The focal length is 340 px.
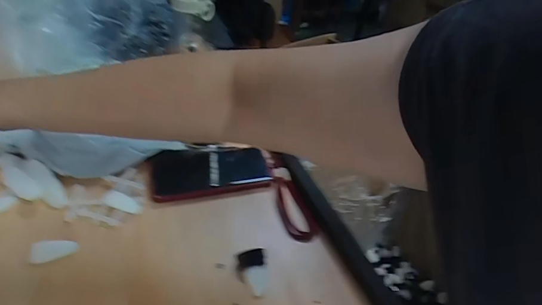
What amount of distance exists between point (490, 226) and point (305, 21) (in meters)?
2.47

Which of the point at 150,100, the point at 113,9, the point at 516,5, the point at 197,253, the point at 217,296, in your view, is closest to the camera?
the point at 516,5

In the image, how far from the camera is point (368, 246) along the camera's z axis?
3.431 feet

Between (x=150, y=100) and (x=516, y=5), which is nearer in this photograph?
(x=516, y=5)

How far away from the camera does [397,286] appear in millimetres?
992

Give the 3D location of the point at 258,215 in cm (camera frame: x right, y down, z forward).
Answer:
(-1.6, 8.3, 45.5)

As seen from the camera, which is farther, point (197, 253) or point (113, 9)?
point (113, 9)

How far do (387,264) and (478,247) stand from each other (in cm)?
86.9

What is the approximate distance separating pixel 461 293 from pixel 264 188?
294 millimetres

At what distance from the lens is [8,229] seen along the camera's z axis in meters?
0.39

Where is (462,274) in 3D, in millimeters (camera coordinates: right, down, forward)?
(128, 81, 228)

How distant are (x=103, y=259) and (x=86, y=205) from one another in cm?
8.5

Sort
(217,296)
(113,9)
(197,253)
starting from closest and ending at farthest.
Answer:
1. (217,296)
2. (197,253)
3. (113,9)

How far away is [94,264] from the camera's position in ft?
1.25

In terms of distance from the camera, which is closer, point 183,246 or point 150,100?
point 150,100

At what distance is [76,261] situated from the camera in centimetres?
38.0

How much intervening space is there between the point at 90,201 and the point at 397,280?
0.88 metres

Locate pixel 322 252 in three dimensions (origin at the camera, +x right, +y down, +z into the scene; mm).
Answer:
(62, 119, 412)

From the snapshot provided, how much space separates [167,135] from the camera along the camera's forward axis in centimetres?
32.0

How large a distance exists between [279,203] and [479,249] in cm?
27.8

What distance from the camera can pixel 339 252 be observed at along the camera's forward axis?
0.41 metres

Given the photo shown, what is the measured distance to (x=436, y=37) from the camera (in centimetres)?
19.3

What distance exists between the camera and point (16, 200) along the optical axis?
420 mm
